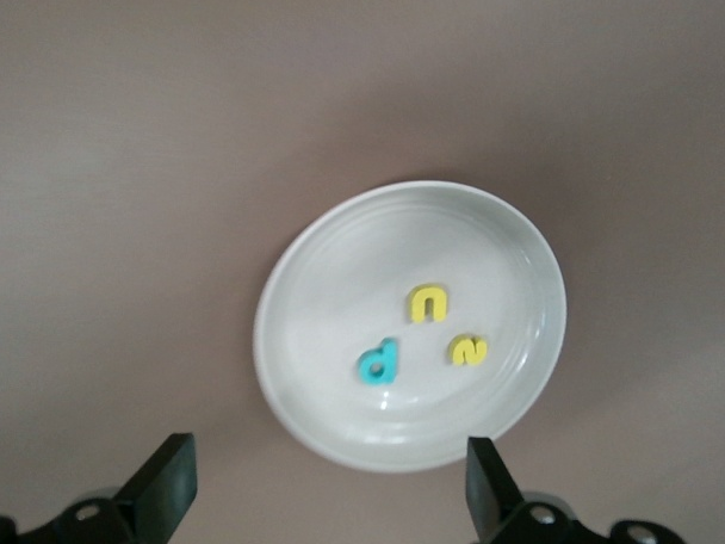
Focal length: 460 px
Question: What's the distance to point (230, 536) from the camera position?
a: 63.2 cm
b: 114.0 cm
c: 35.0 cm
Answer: c

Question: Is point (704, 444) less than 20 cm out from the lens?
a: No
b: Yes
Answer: a

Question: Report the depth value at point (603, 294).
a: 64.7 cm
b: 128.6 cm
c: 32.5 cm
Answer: c

